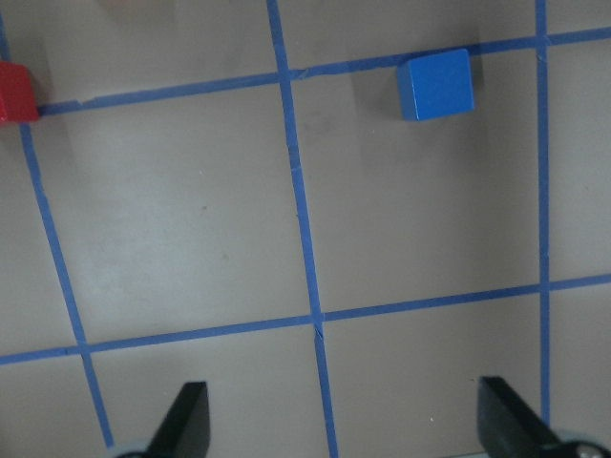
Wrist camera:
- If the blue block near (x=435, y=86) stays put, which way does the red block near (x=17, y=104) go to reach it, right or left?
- right
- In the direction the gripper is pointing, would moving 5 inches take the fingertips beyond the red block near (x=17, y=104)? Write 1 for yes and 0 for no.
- 0
